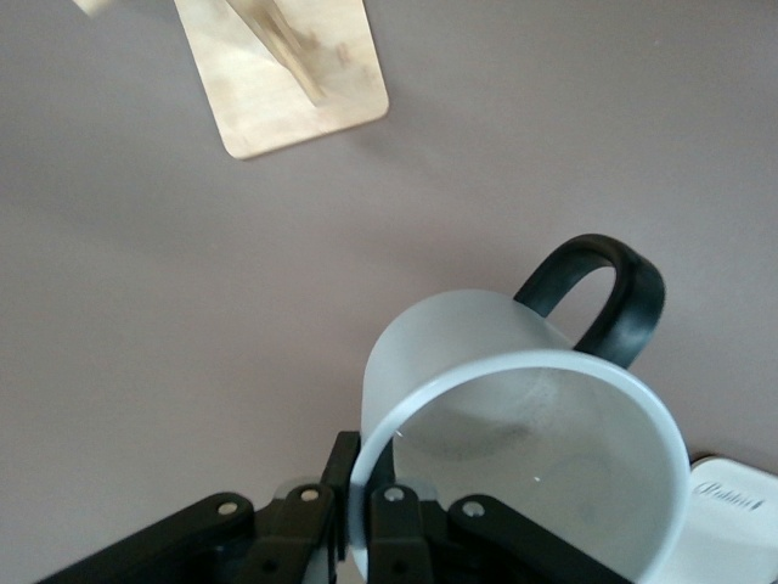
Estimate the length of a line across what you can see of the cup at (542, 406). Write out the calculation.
True size: about 8.6 cm
Edges: (362, 402), (665, 409)
Size in pixels = sqrt((665 - 362)^2 + (409 - 402)^2) = 303 px
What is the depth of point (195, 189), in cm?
46.1
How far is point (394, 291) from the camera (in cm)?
49.1
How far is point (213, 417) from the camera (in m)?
0.52
